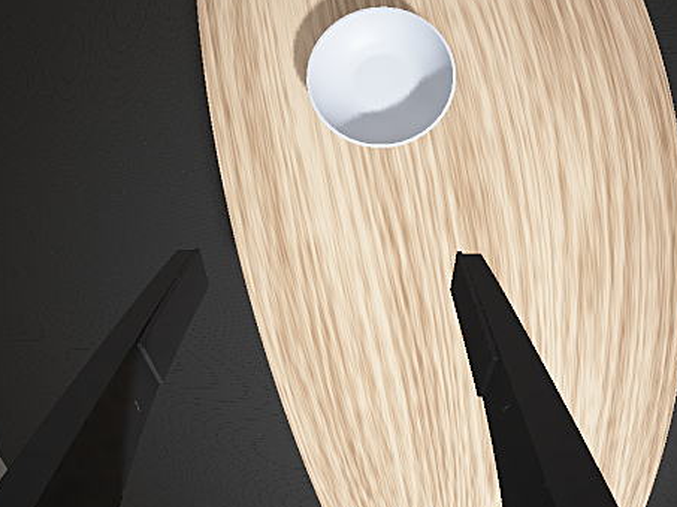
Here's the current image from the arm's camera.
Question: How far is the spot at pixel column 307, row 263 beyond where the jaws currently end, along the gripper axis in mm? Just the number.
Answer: 268

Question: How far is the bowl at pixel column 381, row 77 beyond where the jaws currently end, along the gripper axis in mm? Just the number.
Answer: 335

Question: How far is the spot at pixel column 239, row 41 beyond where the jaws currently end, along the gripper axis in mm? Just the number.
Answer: 379

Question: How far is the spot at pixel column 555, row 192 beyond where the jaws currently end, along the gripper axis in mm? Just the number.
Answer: 272

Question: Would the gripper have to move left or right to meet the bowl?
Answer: right

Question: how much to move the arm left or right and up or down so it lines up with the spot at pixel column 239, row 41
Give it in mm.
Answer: left by 141, up by 53

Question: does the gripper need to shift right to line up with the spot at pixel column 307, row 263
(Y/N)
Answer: N

